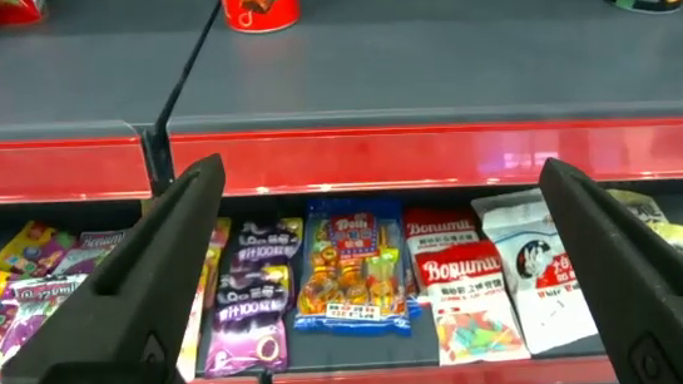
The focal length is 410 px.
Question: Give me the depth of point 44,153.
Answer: 261 millimetres

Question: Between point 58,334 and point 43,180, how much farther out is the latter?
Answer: 196 millimetres

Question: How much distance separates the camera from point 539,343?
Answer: 559 millimetres

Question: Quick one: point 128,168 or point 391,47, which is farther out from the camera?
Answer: point 391,47

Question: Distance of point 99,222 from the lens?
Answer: 731 millimetres

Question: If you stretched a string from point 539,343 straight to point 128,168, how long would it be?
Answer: 548 millimetres

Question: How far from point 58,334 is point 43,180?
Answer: 244 millimetres

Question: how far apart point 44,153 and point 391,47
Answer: 248 millimetres

